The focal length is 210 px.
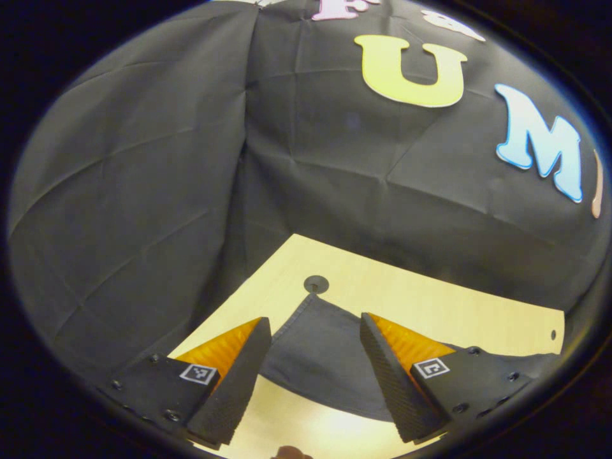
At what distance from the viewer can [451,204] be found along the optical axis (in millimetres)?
479

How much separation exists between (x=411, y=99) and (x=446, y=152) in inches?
7.70

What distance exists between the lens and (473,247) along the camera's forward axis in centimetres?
47.9

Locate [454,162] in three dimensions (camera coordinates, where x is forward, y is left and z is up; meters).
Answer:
(0.426, -0.408, 0.215)

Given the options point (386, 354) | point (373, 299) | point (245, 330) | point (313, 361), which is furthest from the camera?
point (373, 299)

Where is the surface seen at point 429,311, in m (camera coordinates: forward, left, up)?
(0.407, -0.311, -0.233)

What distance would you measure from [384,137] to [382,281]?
47.0 cm

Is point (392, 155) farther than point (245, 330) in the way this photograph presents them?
Yes

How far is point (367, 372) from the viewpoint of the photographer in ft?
0.945

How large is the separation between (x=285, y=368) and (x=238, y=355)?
1.010 feet

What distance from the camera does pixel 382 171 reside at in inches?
22.36

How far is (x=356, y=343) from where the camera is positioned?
1.136 ft

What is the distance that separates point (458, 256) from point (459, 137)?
0.417m

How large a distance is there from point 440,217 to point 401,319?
1.165 ft

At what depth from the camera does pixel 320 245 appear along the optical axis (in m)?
0.623

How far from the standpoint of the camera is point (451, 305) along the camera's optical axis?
414mm

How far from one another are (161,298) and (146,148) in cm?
70.0

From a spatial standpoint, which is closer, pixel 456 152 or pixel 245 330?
pixel 245 330

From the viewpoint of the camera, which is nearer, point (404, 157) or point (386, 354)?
point (386, 354)

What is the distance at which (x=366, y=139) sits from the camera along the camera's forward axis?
55.2 cm

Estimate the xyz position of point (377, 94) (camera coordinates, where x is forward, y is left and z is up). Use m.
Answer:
(0.452, -0.207, 0.456)

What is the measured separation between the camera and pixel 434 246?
55.9 cm

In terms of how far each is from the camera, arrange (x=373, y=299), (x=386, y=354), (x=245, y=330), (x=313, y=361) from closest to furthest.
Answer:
(x=386, y=354)
(x=245, y=330)
(x=313, y=361)
(x=373, y=299)
